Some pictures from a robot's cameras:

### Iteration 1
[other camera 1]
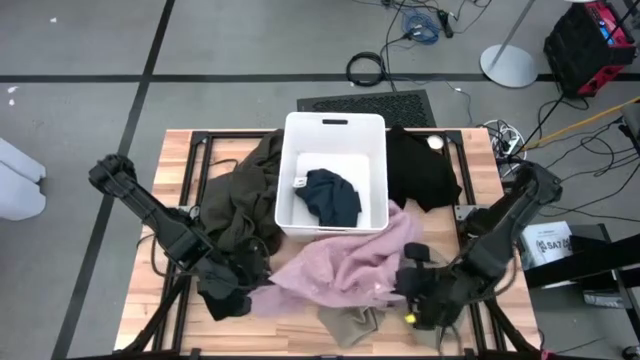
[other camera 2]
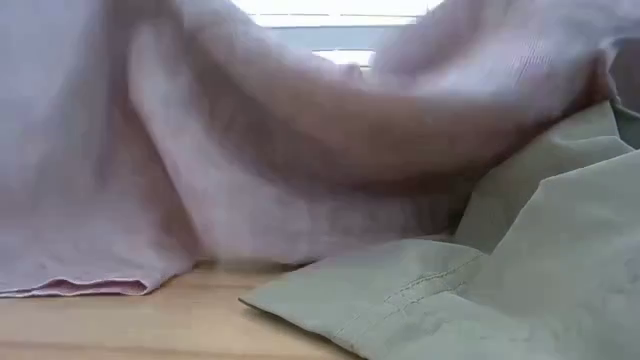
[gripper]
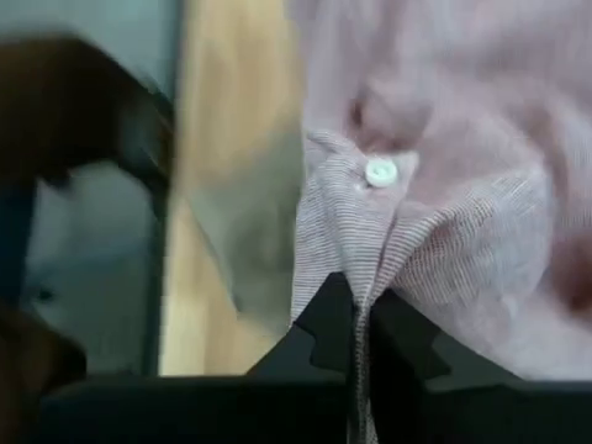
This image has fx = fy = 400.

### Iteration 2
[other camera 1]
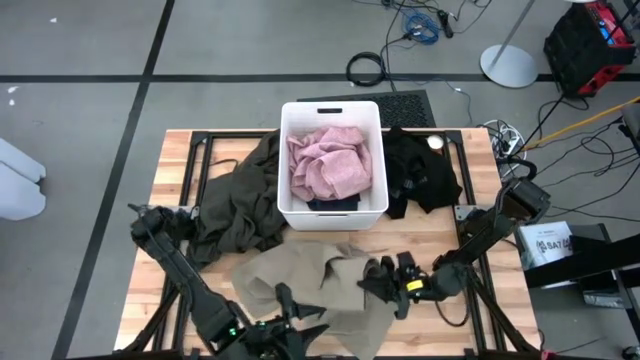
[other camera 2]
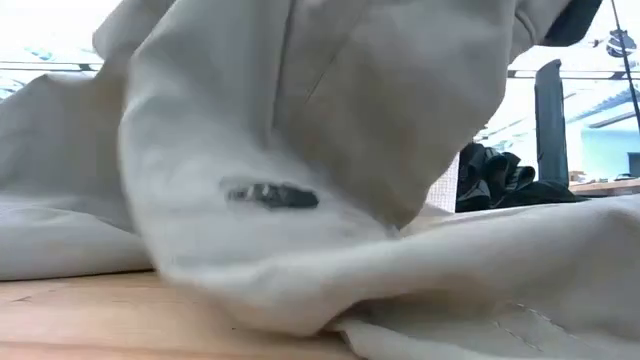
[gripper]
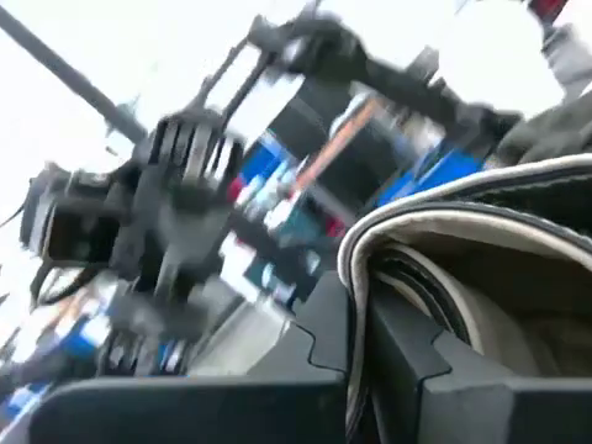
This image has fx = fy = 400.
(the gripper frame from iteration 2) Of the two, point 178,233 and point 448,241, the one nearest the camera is point 448,241.
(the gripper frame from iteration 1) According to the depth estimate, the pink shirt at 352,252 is 9.9 centimeters from the camera.
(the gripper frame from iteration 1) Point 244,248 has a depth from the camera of 29.4 centimeters.
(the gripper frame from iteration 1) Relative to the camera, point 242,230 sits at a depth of 29.8 centimeters.
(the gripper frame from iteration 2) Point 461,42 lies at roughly 158.5 centimeters from the camera.
